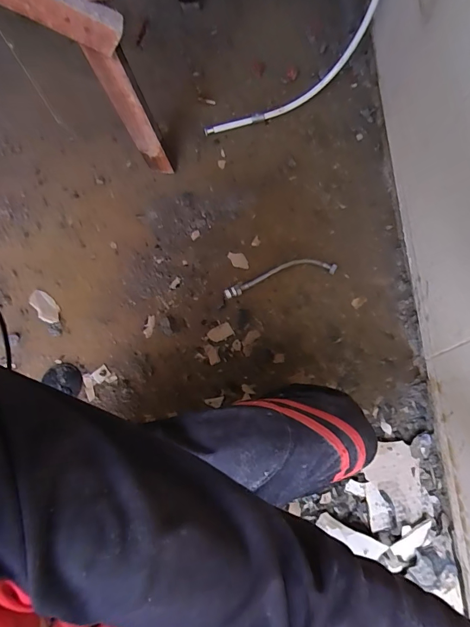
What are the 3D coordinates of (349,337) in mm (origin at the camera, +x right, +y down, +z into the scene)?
(234, 48, 785)

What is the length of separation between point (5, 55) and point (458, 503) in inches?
51.87

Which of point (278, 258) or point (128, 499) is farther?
point (278, 258)

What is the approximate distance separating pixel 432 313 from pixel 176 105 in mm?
765

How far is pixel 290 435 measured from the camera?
490 millimetres

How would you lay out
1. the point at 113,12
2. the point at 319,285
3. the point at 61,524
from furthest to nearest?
the point at 319,285 → the point at 113,12 → the point at 61,524

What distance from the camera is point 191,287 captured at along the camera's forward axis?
0.814 metres

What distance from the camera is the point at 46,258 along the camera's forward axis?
840 mm

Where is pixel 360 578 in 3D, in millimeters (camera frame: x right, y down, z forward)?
(72, 152, 221)

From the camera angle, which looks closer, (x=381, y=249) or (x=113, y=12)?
(x=113, y=12)

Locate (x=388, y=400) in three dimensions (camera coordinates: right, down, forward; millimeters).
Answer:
(293, 166, 736)

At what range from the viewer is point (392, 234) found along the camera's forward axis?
83.1 cm

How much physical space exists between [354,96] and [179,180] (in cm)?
46.8

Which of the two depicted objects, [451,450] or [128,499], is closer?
[128,499]

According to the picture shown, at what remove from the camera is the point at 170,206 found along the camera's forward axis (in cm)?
86.3

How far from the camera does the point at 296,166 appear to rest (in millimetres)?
883

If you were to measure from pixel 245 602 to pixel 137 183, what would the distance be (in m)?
0.851

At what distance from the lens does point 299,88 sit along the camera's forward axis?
0.936 meters

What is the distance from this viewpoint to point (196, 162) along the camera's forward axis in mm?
879

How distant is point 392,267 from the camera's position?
80.7 centimetres

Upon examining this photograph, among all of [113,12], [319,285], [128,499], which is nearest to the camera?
[128,499]

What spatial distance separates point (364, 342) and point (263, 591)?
2.085 feet

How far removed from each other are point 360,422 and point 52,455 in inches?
17.07
